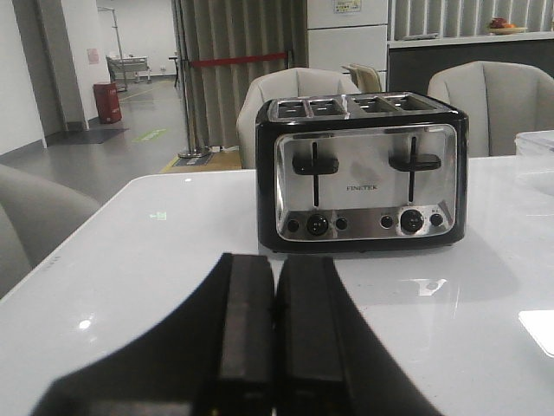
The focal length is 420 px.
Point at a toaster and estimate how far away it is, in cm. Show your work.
Pixel: (362, 172)
Opposite edges: (256, 175), (466, 169)
Size in pixels = sqrt((466 - 256)^2 + (175 - 169)^2) = 210 px
Real size ≈ 24.9 cm
Depth = focal length * real size / size in pixels = 420 * 24.9 / 210 = 49.8 cm
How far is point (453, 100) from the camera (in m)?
1.374
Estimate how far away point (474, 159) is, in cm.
91.4
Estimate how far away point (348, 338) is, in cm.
8.2
